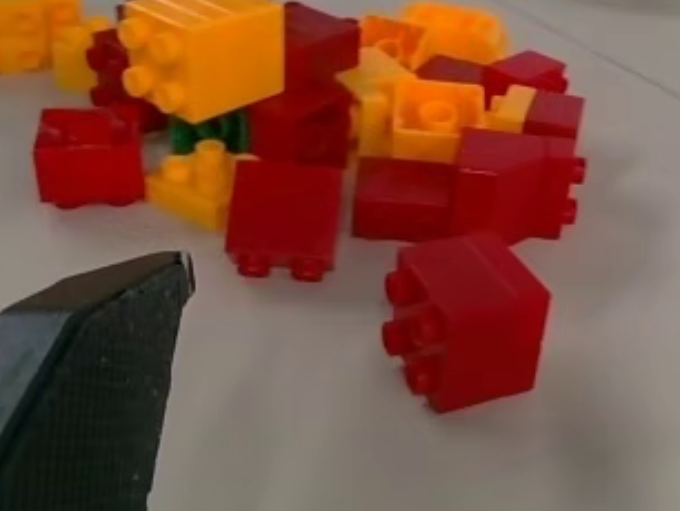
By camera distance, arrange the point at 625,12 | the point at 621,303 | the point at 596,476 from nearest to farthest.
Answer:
1. the point at 596,476
2. the point at 621,303
3. the point at 625,12

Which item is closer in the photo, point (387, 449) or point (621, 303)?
point (387, 449)

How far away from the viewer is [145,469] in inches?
3.65

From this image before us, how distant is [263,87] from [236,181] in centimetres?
4.6

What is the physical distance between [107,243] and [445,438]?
12.5 cm

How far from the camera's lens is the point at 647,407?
0.722 feet

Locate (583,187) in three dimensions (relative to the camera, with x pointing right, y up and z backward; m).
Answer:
(0.090, 0.025, -0.317)

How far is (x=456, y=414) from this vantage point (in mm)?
219

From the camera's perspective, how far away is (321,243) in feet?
0.835

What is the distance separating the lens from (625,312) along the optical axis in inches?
10.03

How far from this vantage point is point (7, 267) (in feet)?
0.873

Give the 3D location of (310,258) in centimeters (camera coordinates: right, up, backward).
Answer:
(-0.8, -0.1, -25.4)

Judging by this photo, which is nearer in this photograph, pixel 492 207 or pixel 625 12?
pixel 492 207

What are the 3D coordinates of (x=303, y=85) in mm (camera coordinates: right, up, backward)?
(-12, 58, -301)

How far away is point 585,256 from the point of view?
0.280 m

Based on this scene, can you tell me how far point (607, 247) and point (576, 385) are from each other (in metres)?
0.072

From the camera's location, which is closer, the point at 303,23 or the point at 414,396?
the point at 414,396

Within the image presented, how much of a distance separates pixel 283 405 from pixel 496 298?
59 millimetres

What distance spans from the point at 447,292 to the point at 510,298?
1.5cm

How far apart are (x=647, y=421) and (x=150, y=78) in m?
0.179

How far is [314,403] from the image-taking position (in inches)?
8.72

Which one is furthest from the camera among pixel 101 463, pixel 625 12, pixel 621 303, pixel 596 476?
pixel 625 12

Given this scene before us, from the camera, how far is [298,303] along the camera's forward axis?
25.5cm
